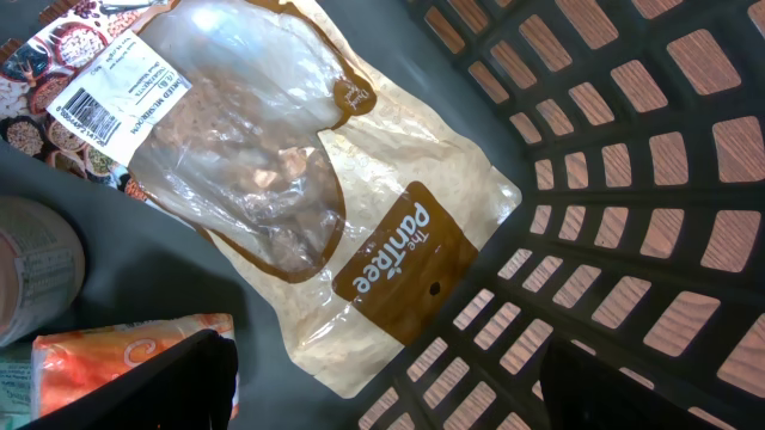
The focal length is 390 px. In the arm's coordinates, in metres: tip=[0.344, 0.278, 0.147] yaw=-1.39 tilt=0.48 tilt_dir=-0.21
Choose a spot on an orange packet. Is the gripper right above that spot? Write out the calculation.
Orange packet: at (114, 346)
Going straight down, the gripper lands at: (343, 283)
Error right in the image ≈ -0.095 m
Error up in the image ≈ -0.022 m
Image right, in the arm's axes = (cos(yaw), sin(yaw)) = (cos(-1.39), sin(-1.39)) = (0.180, -0.984)
Image up, in the arm's axes = (-sin(yaw), cos(yaw)) = (0.984, 0.180)
Move = error right · image right + error up · image up = -0.095 · (0.180, -0.984) + (-0.022) · (0.984, 0.180) = (-0.039, 0.090) m
Target = tip + move = (0.344, 0.278) + (-0.039, 0.090) = (0.305, 0.368) m
Distance to move = √((-0.039)² + 0.090²) = 0.098 m
Lined up (within 0.02 m)? 0.098 ≥ 0.02, so no
